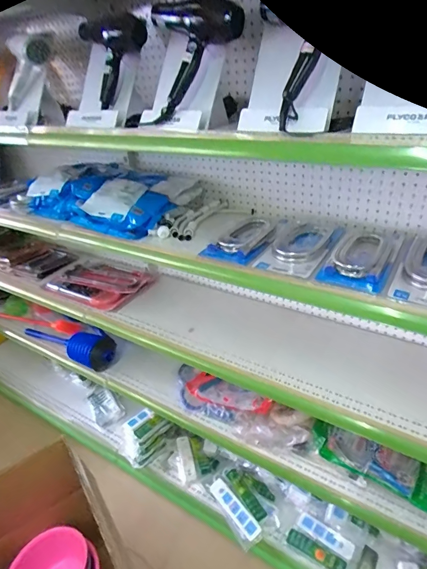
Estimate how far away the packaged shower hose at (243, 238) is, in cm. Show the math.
Endpoints: (199, 254), (278, 222)
True span ≈ 22.9 cm
Span in the image = sqrt((278 - 199)^2 + (254 - 222)^2) = 85 px
Focal length ≈ 370 px
Depth = focal length * true span / span in the image = 370 * 22.9 / 85 = 99.7 cm
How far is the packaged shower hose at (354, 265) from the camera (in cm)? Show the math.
Endpoints: (315, 279), (404, 236)
True span ≈ 23.8 cm
Span in the image = sqrt((404 - 315)^2 + (279 - 236)^2) = 99 px
Depth = focal length * true span / span in the image = 370 * 23.8 / 99 = 88.9 cm
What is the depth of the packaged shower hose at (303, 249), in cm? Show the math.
Endpoints: (253, 266), (343, 228)
True span ≈ 24.4 cm
Span in the image = sqrt((343 - 253)^2 + (266 - 228)^2) = 98 px
Depth = focal length * true span / span in the image = 370 * 24.4 / 98 = 92.1 cm
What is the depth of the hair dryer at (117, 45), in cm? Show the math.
Endpoints: (106, 15), (106, 110)
True span ≈ 24.5 cm
Span in the image = 110 - 15 = 95 px
Depth = focal length * true span / span in the image = 370 * 24.5 / 95 = 95.4 cm
